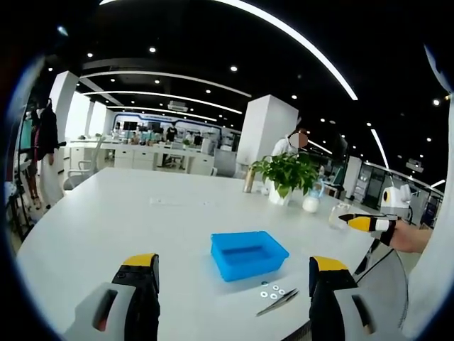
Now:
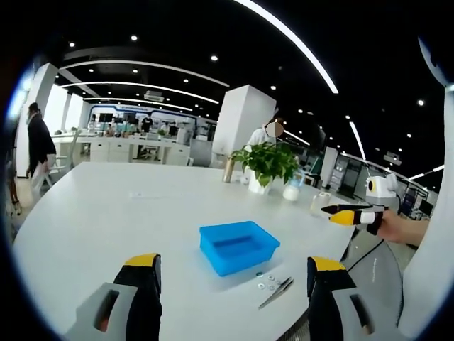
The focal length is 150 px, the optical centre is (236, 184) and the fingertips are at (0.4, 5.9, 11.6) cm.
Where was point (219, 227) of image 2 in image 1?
[230, 235]
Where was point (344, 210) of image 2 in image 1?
[360, 217]
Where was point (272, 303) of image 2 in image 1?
[272, 312]
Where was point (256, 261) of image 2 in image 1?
[263, 270]
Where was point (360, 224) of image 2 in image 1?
[374, 231]
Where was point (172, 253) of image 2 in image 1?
[182, 257]
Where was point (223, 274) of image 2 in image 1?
[229, 280]
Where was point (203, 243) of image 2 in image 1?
[213, 249]
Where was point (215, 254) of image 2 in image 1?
[223, 261]
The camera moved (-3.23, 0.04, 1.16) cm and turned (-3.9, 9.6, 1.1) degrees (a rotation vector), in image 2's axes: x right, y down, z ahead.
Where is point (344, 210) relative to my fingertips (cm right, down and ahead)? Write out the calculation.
Same point in image 1: (360, 217)
Lens distortion: too large to triangulate
Depth by eye ≈ 24.0 cm
Right of the camera ≈ 21.6 cm
Down from the camera ≈ 5.2 cm
Offset = (right, down, depth) − fingertips = (21.6, 5.2, 24.0) − (0.4, 5.9, 11.6) = (21.2, -0.7, 12.4) cm
Would the fingertips close on that exact spot? no
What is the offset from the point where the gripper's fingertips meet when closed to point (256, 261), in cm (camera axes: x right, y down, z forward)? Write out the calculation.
Same point in image 1: (263, 270)
Lens distortion: too large to triangulate
Depth by eye ≈ 31.4 cm
Right of the camera ≈ 4.7 cm
Down from the camera ≈ 17.9 cm
Offset = (right, down, depth) − fingertips = (4.7, 17.9, 31.4) − (0.4, 5.9, 11.6) = (4.3, 12.0, 19.8) cm
Would the fingertips close on that exact spot? no
